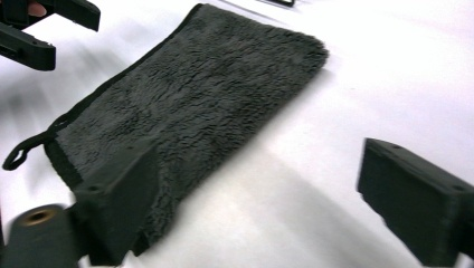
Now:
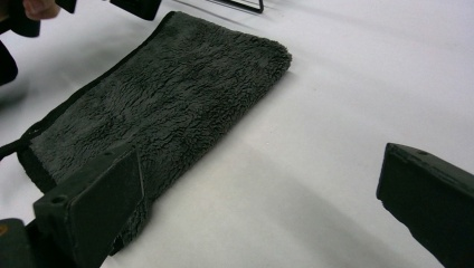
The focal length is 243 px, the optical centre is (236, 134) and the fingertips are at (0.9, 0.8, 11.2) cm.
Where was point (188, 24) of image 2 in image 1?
[216, 16]
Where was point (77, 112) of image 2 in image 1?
[103, 105]
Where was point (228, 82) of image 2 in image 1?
[260, 78]
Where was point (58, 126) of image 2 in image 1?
[84, 119]
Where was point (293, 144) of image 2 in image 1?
[330, 147]
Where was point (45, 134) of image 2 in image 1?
[71, 127]
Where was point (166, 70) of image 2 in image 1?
[193, 65]
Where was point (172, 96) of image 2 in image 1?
[200, 92]
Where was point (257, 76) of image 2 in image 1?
[292, 73]
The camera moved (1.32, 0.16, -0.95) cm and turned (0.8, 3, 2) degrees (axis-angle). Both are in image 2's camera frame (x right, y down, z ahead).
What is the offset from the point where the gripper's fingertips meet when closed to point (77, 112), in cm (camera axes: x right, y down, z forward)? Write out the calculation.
Match in image 1: (103, 105)
Lens distortion: small
With the camera's turn undone = (103, 105) rotated by (-0.8, -3, -2) degrees = (85, 113)
Disparity in x = 85 - 77 = 8 px, too small to triangulate
Estimated depth ≈ 20.9 cm
Right of the camera = (x - centre x) * depth / focal length = (77 - 236) * 20.9 / 243 = -13.7 cm
Down from the camera = (y - centre y) * depth / focal length = (112 - 134) * 20.9 / 243 = -1.9 cm
Offset = (right, down, depth) - fingertips = (-13.7, -1.9, 20.9) - (0.9, 0.8, 11.2) = (-14.6, -2.7, 9.7) cm
Is that point where the fingertips would close? no
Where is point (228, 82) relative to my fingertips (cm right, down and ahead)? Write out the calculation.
Match in image 1: (260, 78)
Lens distortion: small
With the camera's turn undone = (260, 78) rotated by (-0.8, -3, -2) degrees = (245, 81)
Disparity in x = 245 - 228 = 17 px
Pixels from centre = 245 - 236 = 9 px
Depth = (focal length * move right - pixels from centre * move ahead) / disparity = (243 * 1.32 - 9 * (-0.95)) / 17 = (320.76 - (-8.55)) / 17 = 329.31 / 17 = 19.4 cm
Right of the camera = (x - centre x) * depth / focal length = (228 - 236) * 19.4 / 243 = -0.6 cm
Down from the camera = (y - centre y) * depth / focal length = (82 - 134) * 19.4 / 243 = -4.2 cm
Offset = (right, down, depth) - fingertips = (-0.6, -4.2, 19.4) - (0.9, 0.8, 11.2) = (-1.5, -5.0, 8.2) cm
Is that point where the fingertips would close? no
